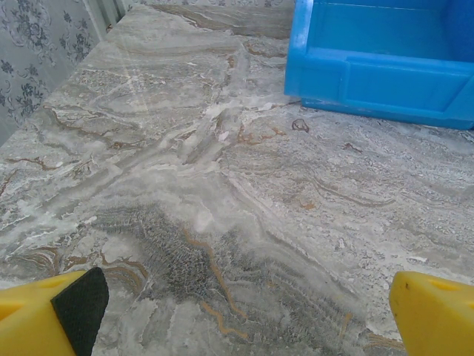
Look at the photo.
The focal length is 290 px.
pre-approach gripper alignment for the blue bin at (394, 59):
right: 9 cm / up: 6 cm
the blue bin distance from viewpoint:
18 cm
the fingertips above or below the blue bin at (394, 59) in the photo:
below
